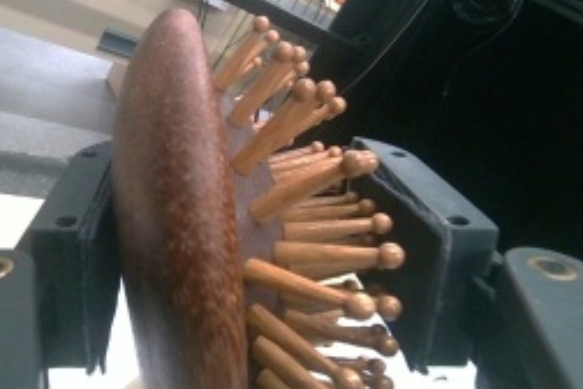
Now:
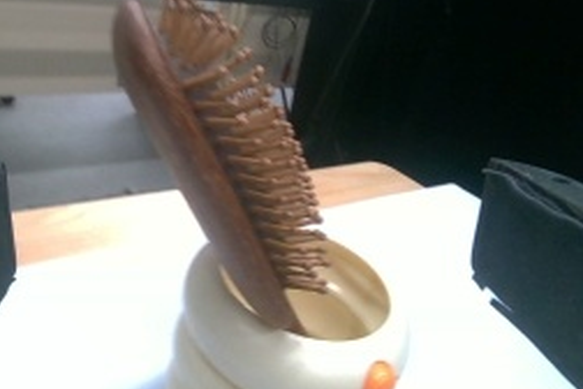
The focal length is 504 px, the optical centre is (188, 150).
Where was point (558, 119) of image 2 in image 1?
[510, 236]
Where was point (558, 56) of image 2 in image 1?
[532, 177]
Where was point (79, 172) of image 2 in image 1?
[27, 123]
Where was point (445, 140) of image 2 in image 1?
hidden
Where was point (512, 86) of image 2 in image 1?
[478, 189]
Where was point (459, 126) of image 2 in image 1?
hidden
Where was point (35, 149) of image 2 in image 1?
out of view
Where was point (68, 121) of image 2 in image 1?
[34, 65]
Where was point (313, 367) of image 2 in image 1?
out of view
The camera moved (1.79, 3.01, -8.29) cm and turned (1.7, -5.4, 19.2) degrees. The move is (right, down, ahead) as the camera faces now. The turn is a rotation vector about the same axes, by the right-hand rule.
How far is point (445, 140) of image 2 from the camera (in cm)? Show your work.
Match in image 1: hidden, so can't triangulate
Depth by eye ≈ 142.4 cm
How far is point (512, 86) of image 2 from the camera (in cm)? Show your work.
Match in image 1: (478, 189)
Lens distortion: small
With the camera's turn undone = (478, 189) rotated by (-1.7, 5.4, -19.2) degrees = (543, 95)
Parallax in x = 543 − 512 = 31 px
Pixels from centre = 543 − 188 = 355 px
Depth = (focal length × move right − pixels from centre × move ahead) / parallax = (504 × 1.79 − 355 × (-8.29)) / 31 = (902.16 − (-2942.95)) / 31 = 3845.11 / 31 = 124.0 cm
